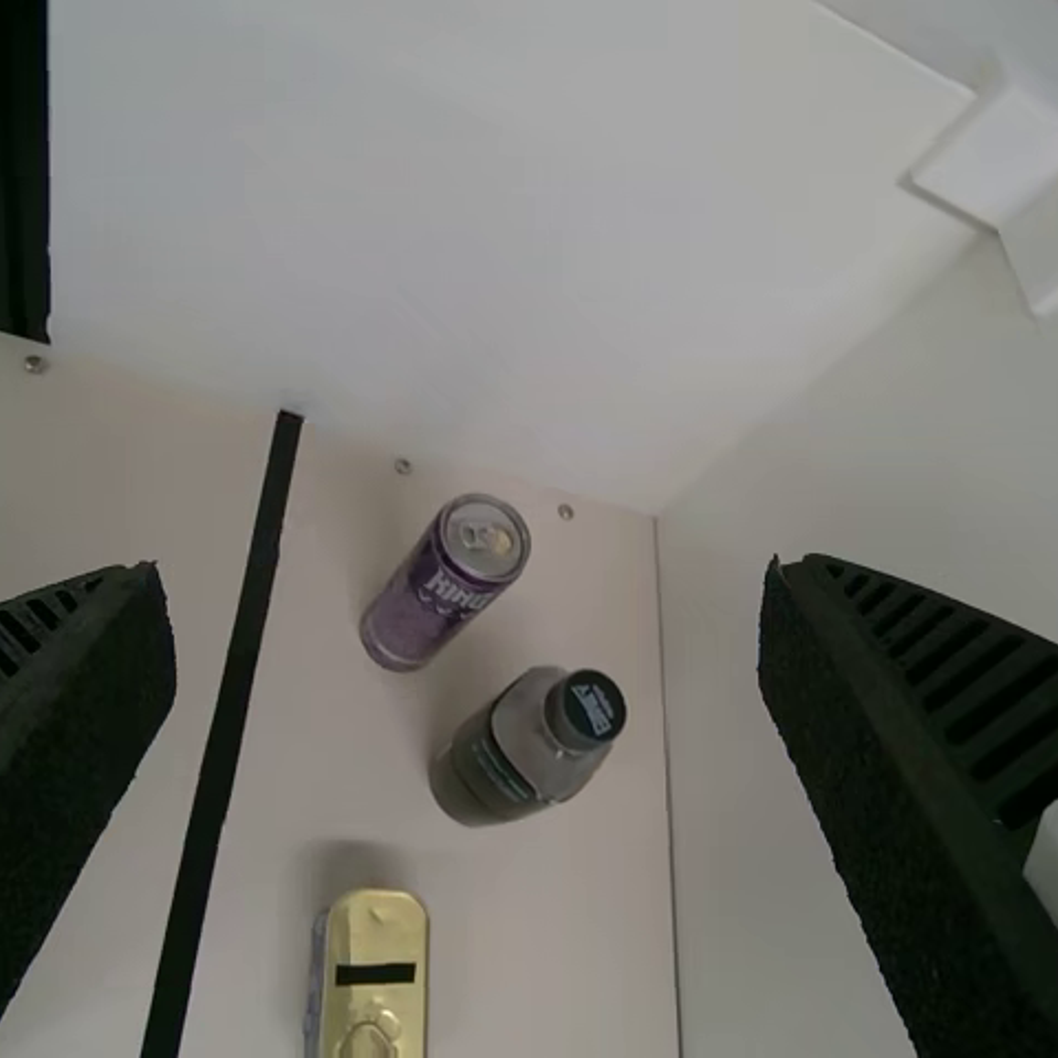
Would you say the purple-black can is wider than 10 cm? True or false?
False.
Before the grasp: does the bottle at pixel (523, 754) fit within a 3.1 cm grip aperture? True or false?
False.
How far away from the viewer does the tin at pixel (366, 986) sit?
44.5 cm.
